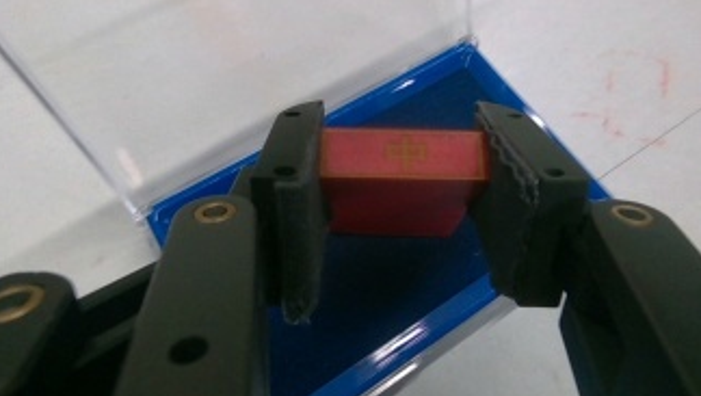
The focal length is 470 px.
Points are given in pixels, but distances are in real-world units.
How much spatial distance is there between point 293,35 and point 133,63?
6.7 cm

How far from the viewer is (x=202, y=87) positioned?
191mm

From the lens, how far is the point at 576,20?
20.3cm

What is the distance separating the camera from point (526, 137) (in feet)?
0.304

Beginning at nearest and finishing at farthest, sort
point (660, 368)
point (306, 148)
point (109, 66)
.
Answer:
1. point (660, 368)
2. point (306, 148)
3. point (109, 66)

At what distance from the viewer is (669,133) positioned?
0.593 ft

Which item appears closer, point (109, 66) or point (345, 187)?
point (345, 187)

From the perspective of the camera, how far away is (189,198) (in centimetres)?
15.2

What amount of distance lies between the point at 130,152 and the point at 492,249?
0.142 m

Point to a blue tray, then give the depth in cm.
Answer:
[384,306], 14.2 cm

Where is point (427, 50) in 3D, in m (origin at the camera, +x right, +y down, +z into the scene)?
(0.033, -0.063, 0.198)

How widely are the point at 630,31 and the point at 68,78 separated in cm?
24.0

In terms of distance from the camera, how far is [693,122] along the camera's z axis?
0.599 feet

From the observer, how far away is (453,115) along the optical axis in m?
0.168

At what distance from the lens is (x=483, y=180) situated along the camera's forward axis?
9.9 centimetres

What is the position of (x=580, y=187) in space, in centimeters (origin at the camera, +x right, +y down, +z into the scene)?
(3.9, -0.2, 7.9)

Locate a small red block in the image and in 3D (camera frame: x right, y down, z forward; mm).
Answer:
(403,178), at (11, -4, 98)

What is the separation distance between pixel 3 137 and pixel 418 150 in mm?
170

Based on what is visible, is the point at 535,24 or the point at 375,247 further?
the point at 535,24

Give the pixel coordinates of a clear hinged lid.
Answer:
(208, 33)
